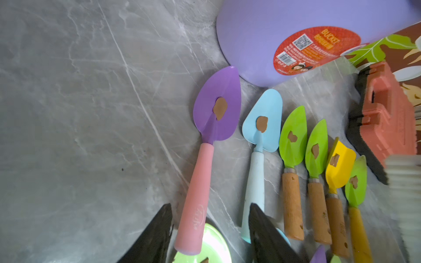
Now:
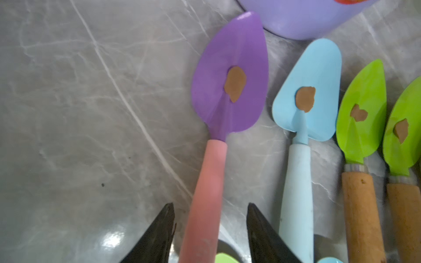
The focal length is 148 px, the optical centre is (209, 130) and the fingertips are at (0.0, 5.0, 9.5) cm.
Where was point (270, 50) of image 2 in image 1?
[242, 89]
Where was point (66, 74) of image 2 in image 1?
[102, 84]
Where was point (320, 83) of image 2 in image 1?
[270, 115]
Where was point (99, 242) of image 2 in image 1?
[116, 214]
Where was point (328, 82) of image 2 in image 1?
[275, 115]
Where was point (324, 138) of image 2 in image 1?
[272, 150]
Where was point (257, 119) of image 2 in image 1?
[233, 133]
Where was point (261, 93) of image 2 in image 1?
[236, 116]
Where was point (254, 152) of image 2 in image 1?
[229, 155]
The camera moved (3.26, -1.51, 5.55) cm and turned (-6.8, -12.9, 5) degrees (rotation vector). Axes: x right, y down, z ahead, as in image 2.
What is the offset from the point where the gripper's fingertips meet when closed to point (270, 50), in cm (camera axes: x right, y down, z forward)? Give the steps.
In image 1: (242, 89)
Lens distortion: small
Corrected for the turn = (242, 89) rotated by (6.8, 12.9, -5) degrees = (277, 60)
Parallax in y = 60 − 50 = 10 px
Pixels from centre = 60 − 130 = -70 px
Depth = (focal length × move down − pixels from centre × move ahead) ÷ parallax = (148 × (-1.51) − (-70) × 5.55) ÷ 10 = (-223.48 − (-388.5)) ÷ 10 = 165.02 ÷ 10 = 16.5 cm
Right of the camera ≈ 6.8 cm
Down from the camera ≈ -8.4 cm
Offset = (right, down, depth) − fingertips = (6.8, -8.4, 16.5) − (0.0, 5.0, 9.5) = (6.8, -13.4, 7.0) cm
Between the fingers? no
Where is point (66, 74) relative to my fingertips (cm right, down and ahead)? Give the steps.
In image 1: (102, 84)
Lens distortion: small
Corrected for the turn = (102, 84) rotated by (6.8, 12.9, -5) degrees = (140, 79)
Parallax in x = 140 − 66 = 74 px
Pixels from centre = 140 − 209 = -69 px
Depth = (focal length × move right − pixels from centre × move ahead) ÷ parallax = (148 × 3.26 − (-69) × 5.55) ÷ 74 = (482.48 − (-382.95)) ÷ 74 = 865.43 ÷ 74 = 11.7 cm
Right of the camera ≈ -11.4 cm
Down from the camera ≈ -4.2 cm
Offset = (right, down, depth) − fingertips = (-11.4, -4.2, 11.7) − (0.0, 5.0, 9.5) = (-11.4, -9.2, 2.2) cm
Between the fingers? no
